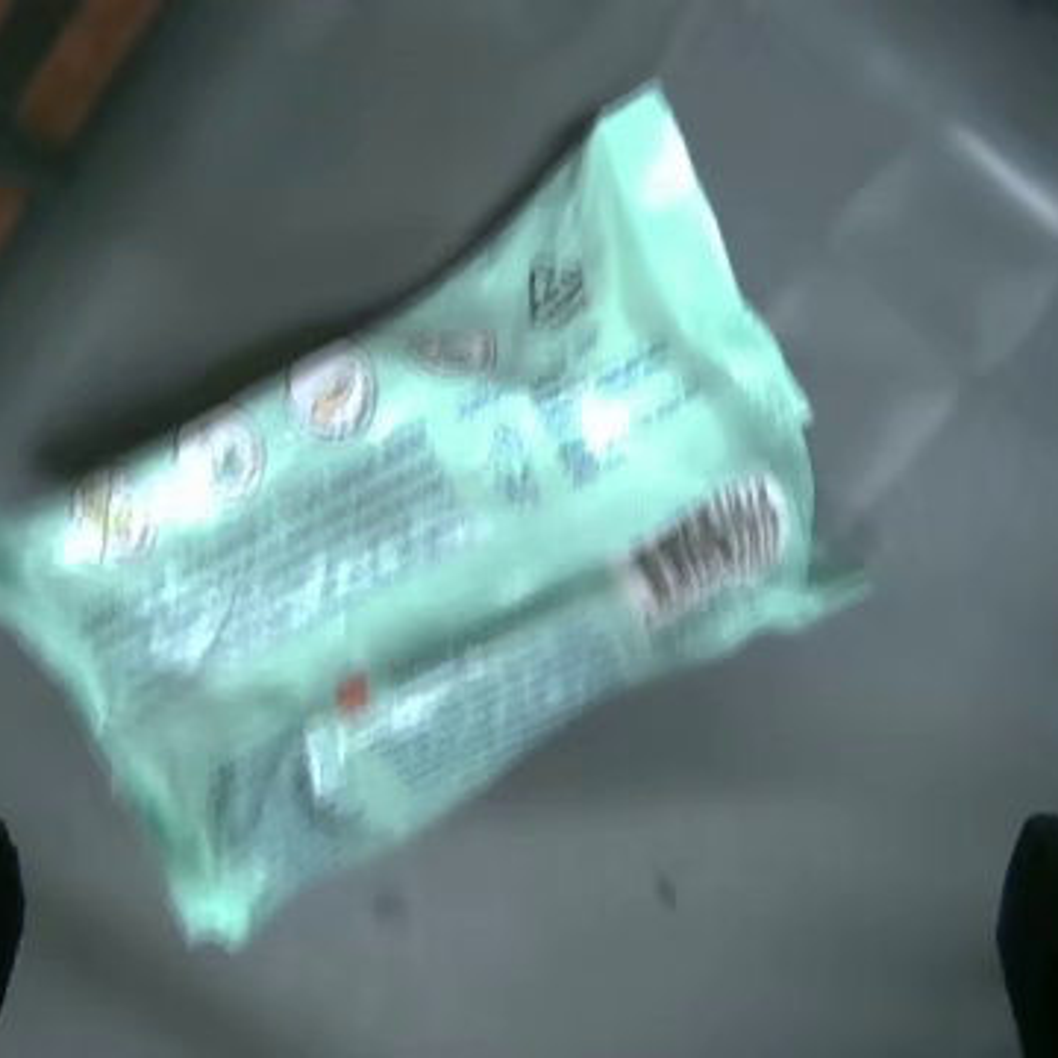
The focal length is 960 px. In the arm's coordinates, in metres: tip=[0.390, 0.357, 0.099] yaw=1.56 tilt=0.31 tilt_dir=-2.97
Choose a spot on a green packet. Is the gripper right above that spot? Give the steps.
Green packet: at (477, 524)
Where the gripper would land: (505, 703)
Error right in the image ≈ -0.004 m
Error up in the image ≈ 0.028 m
Image right, in the arm's axes = (cos(yaw), sin(yaw)) = (cos(1.56), sin(1.56)) = (0.011, 1.000)
Image up, in the arm's axes = (-sin(yaw), cos(yaw)) = (-1.000, 0.011)
Move = error right × image right + error up × image up = -0.004 × (0.011, 1.000) + 0.028 × (-1.000, 0.011) = (-0.028, -0.004) m
Goal = tip + move = (0.390, 0.357) + (-0.028, -0.004) = (0.362, 0.353) m
Length of the move = √((-0.028)² + (-0.004)²) = 0.028 m
Lined up (within 0.02 m)? 0.028 ≥ 0.02, so no
